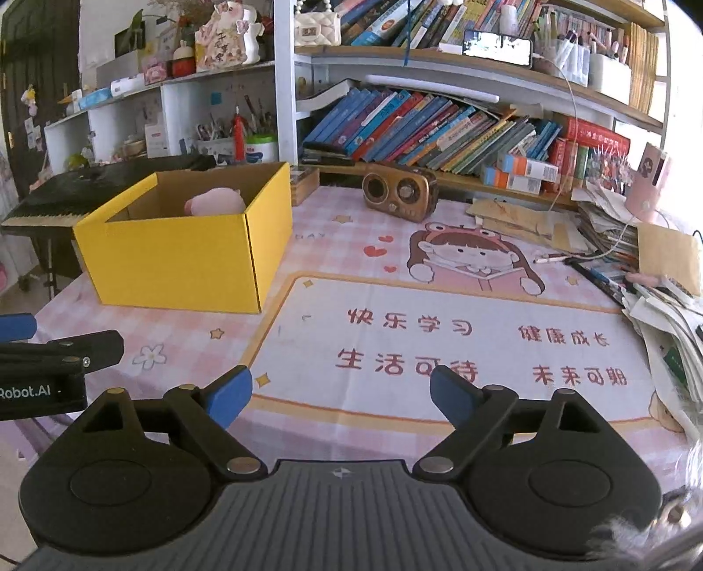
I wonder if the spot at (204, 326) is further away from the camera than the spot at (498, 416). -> yes
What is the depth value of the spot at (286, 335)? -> 32.3 cm
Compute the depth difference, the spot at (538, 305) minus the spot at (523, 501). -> 32.4 cm
